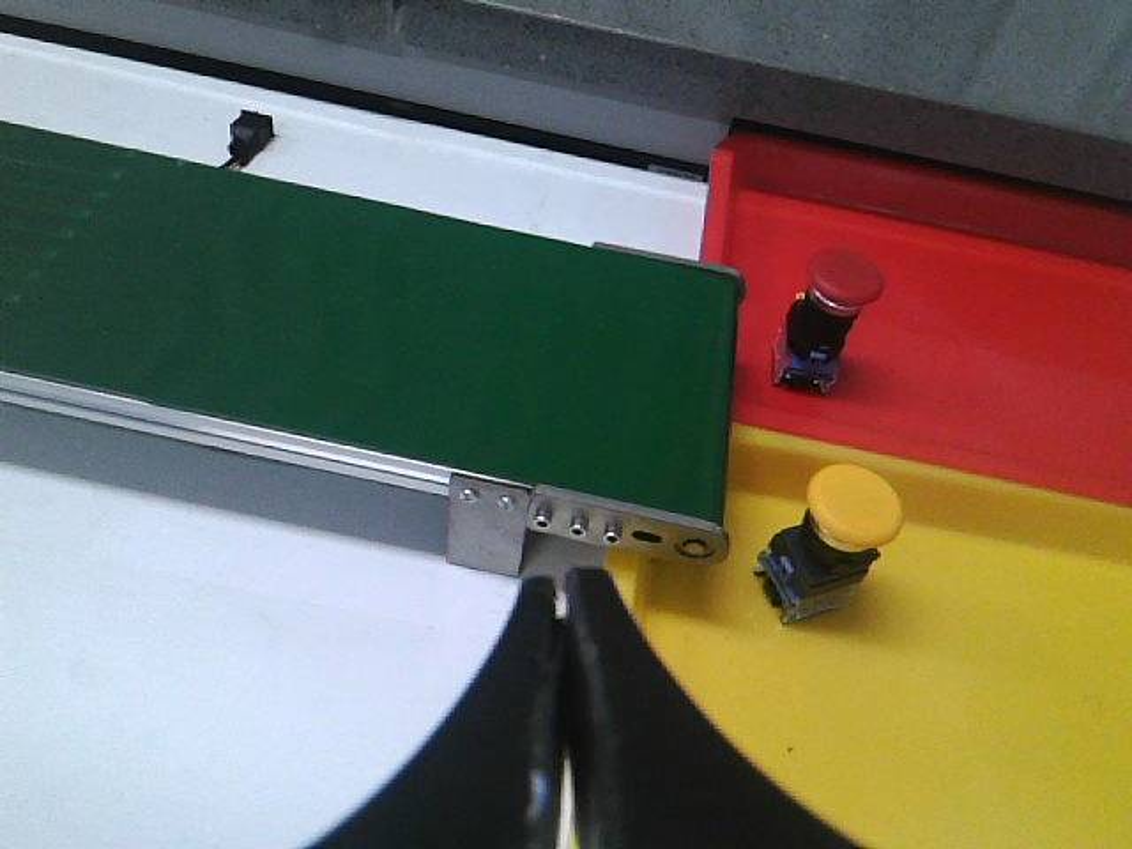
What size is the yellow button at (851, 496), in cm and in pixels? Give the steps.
Physical size ≈ 3.6 cm
Opposite edges: (841, 464), (869, 548)
Apparent size = √((869 − 841)² + (548 − 464)²) = 89 px
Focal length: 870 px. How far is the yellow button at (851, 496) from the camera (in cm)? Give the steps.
Distance from the camera = focal length × physical size ÷ apparent size = 870 × 3.6 ÷ 89 = 35.2 cm
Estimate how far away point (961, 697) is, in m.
0.379
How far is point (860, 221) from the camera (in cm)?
58.4
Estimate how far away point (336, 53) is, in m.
0.584
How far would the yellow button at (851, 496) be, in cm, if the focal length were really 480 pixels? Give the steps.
Distance from the camera = focal length × physical size ÷ apparent size = 480 × 3.6 ÷ 89 = 19.4 cm
